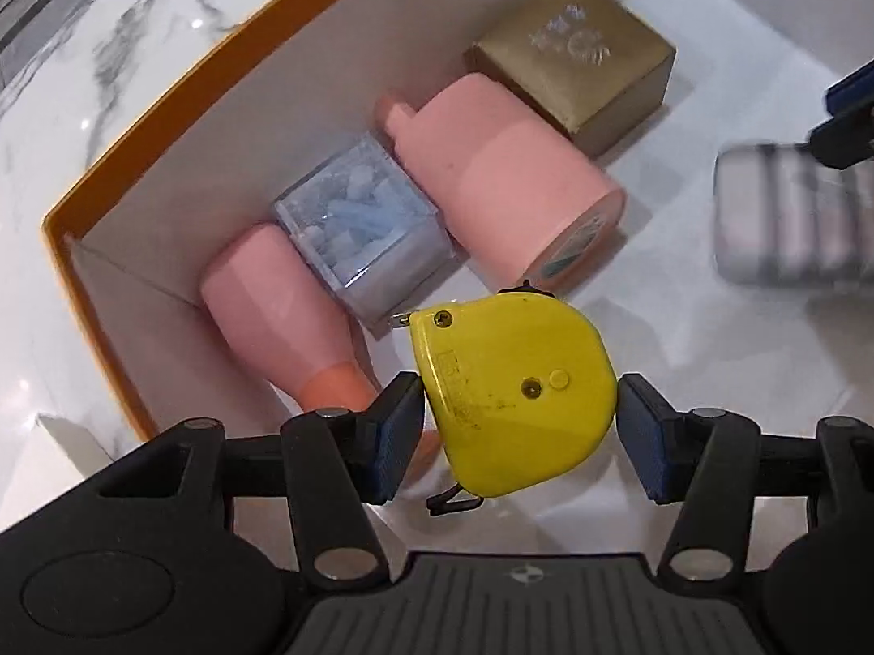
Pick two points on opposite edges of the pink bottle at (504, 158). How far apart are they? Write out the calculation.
True size ~ 4.8 cm
Endpoints: (444, 218), (544, 121)
Size in the image = sqrt((544 - 444)**2 + (218 - 121)**2) = 139 px
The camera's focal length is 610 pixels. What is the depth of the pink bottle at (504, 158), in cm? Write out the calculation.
Depth = focal length * true size / size in the image = 610 * 4.8 / 139 = 21.1 cm
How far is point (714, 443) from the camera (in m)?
0.09
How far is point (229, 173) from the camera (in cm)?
18.0
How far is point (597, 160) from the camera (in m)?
0.26
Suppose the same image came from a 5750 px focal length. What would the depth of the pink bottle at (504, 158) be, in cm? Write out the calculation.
Depth = focal length * true size / size in the image = 5750 * 4.8 / 139 = 198.6 cm
